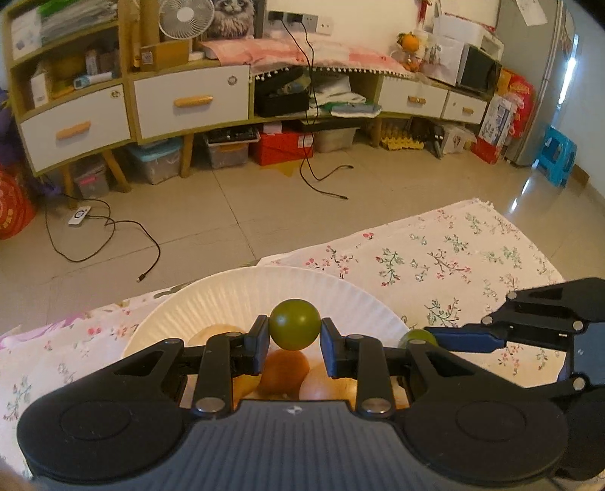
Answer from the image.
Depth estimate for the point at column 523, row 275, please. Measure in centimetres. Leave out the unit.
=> 29.4
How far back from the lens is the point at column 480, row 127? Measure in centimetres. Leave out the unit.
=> 136.8
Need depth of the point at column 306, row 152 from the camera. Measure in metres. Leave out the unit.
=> 1.048
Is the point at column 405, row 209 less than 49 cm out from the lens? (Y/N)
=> N
